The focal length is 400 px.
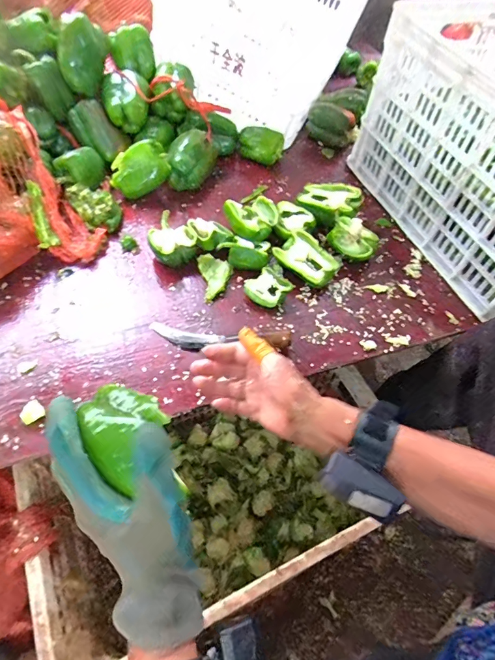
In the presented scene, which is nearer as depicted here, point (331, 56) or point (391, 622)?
point (391, 622)

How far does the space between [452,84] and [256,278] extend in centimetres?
40.7

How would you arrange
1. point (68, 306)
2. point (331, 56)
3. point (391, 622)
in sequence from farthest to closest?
point (331, 56) → point (391, 622) → point (68, 306)

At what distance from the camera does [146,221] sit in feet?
2.366

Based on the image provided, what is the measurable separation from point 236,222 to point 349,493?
0.470 m

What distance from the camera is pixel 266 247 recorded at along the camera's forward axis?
66.7 cm

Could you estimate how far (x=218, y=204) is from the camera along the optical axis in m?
0.763

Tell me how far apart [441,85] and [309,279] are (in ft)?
1.183

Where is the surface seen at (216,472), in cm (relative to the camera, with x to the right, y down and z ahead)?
(-6.0, 27.8, 78.3)

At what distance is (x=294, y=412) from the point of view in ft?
1.266

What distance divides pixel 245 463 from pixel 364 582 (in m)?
0.295

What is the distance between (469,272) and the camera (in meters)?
0.660

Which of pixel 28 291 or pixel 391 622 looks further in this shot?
pixel 391 622

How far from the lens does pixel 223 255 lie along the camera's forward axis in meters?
0.662

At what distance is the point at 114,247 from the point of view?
68.5 centimetres

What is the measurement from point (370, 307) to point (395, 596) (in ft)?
1.685

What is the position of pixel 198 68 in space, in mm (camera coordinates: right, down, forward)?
(-97, -518, 795)

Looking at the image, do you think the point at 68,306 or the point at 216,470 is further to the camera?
the point at 216,470

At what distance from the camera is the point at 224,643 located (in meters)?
0.302

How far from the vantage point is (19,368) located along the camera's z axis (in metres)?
0.544

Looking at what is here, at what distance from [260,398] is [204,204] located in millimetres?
460

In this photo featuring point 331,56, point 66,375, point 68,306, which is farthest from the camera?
point 331,56

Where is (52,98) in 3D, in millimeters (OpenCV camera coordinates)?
(-346, -411, 715)
